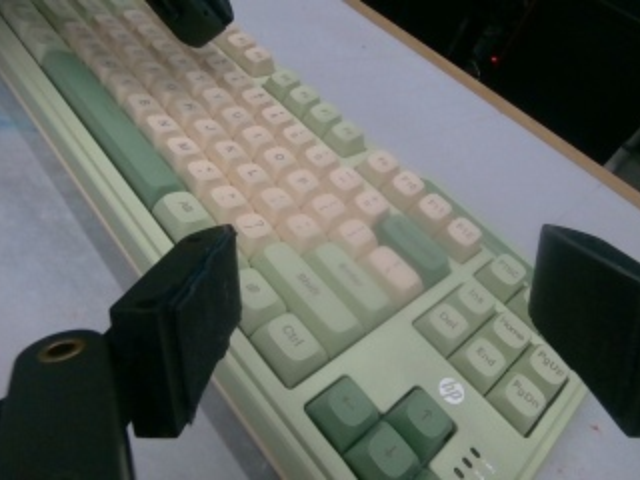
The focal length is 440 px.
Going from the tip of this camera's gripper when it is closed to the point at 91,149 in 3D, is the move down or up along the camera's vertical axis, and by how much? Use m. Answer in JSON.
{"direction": "up", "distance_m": 0.047}

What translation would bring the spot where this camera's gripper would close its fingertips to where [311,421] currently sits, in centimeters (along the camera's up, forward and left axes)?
(-5.1, 2.7, 2.0)

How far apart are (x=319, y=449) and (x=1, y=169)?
7.35 inches

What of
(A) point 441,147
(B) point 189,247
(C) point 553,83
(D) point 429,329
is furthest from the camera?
(C) point 553,83

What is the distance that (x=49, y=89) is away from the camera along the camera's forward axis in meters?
0.220

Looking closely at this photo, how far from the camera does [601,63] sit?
1.443 meters

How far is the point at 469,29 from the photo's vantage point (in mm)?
1714

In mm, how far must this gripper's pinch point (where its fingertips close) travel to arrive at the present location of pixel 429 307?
78

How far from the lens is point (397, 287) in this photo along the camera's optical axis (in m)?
0.177

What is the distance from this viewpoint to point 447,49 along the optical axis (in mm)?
1724

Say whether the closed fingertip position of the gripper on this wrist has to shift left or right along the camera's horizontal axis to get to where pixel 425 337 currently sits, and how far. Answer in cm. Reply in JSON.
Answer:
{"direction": "right", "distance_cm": 2.5}

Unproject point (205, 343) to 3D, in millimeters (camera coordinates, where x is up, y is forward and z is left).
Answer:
(-19, 80, 20)

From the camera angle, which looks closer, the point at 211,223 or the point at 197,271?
the point at 197,271

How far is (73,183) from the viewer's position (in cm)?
21.1

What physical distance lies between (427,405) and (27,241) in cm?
16.8

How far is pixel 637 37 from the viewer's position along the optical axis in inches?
37.23

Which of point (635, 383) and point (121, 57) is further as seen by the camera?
point (121, 57)

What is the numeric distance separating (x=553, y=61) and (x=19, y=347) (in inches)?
74.82

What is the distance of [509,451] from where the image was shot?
0.476 ft

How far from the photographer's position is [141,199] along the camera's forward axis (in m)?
0.188

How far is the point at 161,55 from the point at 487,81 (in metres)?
1.909

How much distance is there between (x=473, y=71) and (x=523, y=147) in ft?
5.419

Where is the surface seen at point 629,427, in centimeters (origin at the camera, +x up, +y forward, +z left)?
(-3.1, 6.8, -5.1)

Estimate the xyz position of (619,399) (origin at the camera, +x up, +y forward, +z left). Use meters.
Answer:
(-0.027, 0.070, -0.051)

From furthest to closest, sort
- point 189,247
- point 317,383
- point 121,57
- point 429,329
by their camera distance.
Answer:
1. point 121,57
2. point 429,329
3. point 317,383
4. point 189,247

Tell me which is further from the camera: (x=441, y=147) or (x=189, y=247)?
(x=441, y=147)

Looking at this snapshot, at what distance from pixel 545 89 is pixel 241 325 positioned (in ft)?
6.063
